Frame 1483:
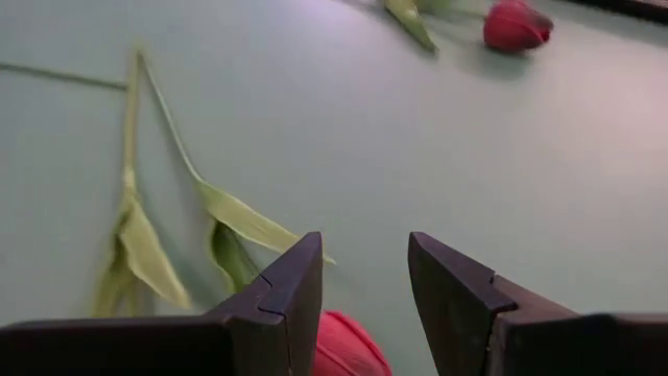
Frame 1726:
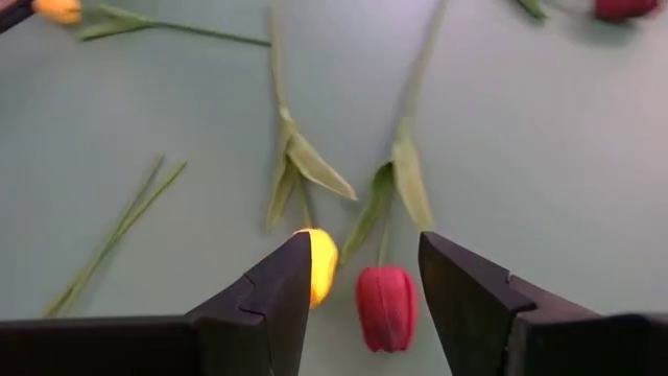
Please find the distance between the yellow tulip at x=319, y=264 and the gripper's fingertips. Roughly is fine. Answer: About 9 cm
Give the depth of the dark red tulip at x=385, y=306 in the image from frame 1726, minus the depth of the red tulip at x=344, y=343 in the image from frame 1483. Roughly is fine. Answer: 3 cm
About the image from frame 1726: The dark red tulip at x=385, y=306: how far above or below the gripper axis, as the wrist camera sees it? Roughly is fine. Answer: 6 cm down
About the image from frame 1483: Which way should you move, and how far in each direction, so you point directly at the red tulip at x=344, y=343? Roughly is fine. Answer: 1 cm left; 6 cm down
